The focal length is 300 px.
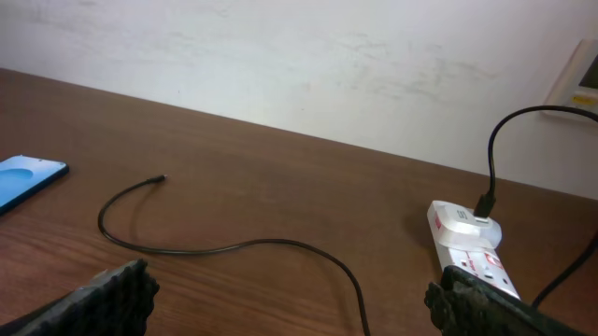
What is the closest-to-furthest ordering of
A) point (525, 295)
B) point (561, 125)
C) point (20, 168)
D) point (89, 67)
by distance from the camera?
point (525, 295), point (20, 168), point (561, 125), point (89, 67)

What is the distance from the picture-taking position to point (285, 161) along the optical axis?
1.705 feet

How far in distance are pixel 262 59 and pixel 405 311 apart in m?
0.483

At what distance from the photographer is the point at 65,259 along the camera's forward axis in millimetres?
283

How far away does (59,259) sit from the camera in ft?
0.923

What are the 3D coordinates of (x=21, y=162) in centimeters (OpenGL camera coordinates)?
(-35.4, 0.6, -38.6)

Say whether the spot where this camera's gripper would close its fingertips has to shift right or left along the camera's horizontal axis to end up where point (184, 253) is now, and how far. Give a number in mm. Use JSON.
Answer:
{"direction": "left", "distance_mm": 115}

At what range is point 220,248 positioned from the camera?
32.5cm

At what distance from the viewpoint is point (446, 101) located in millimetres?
557

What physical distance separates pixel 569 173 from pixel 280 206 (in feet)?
1.885

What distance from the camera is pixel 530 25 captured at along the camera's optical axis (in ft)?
1.579

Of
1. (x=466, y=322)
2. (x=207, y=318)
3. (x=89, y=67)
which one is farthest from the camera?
(x=89, y=67)

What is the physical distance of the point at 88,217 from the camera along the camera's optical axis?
0.334m

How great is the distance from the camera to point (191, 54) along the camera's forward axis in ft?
1.971

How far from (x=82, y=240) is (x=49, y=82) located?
543 mm

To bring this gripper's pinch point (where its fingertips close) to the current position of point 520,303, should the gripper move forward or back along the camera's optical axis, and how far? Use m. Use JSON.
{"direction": "back", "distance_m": 0.028}

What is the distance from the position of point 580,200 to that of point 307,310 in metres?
0.625

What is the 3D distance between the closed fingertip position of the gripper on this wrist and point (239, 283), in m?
0.219

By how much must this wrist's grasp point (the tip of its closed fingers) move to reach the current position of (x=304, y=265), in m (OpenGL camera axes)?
(0.009, -0.071, -0.231)

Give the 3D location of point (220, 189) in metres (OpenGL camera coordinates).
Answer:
(-0.106, -0.032, -0.421)

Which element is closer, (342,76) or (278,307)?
(278,307)

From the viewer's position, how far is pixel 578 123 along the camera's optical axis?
1.753 feet

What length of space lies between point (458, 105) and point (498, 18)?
0.490ft

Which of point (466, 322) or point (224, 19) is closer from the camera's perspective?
point (466, 322)

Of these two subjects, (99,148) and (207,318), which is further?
(99,148)

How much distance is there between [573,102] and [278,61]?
0.513 meters

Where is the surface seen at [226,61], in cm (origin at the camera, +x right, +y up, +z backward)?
(-13.7, 20.9, -59.4)
